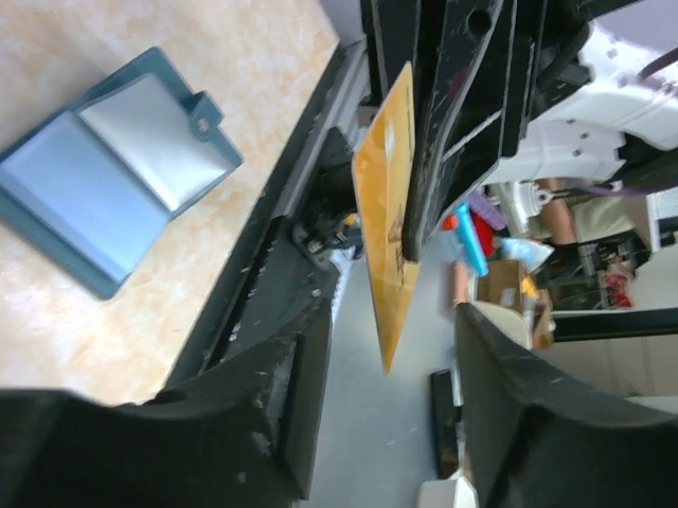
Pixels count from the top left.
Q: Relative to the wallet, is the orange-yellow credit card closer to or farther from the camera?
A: closer
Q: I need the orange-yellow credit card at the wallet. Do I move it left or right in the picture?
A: left
